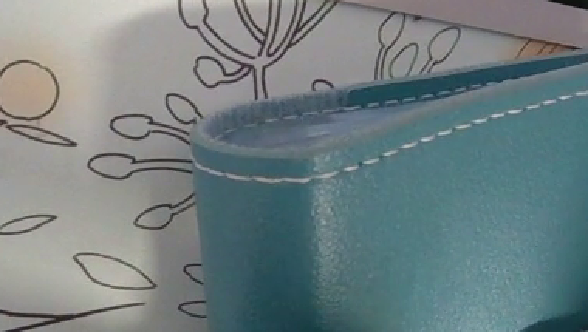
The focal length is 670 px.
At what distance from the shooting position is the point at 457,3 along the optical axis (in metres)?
0.096

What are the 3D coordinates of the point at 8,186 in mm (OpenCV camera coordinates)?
(-33, 2, 76)

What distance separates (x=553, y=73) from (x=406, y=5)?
0.022 m

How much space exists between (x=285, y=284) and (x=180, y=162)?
0.072 feet

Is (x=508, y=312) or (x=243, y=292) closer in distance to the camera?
(x=243, y=292)

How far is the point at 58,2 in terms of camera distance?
0.072 metres

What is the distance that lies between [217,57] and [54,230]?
0.029 m

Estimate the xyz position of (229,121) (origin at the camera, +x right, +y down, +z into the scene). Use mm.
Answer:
(-8, -5, 82)

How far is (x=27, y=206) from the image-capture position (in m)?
0.078

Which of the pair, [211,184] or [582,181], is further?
[582,181]

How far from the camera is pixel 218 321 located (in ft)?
0.262

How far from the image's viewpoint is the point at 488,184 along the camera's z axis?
0.084 m

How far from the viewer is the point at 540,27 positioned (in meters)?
0.105

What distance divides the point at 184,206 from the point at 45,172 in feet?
0.059

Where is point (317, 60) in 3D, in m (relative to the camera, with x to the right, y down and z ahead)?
(0.003, -0.014, 0.089)

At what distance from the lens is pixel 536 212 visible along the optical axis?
0.091m

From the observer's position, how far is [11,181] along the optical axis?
76 millimetres

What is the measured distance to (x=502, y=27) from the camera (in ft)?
0.333

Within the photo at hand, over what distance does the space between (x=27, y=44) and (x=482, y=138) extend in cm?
5.3

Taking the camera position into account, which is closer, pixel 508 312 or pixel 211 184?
pixel 211 184

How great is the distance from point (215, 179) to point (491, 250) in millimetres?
40
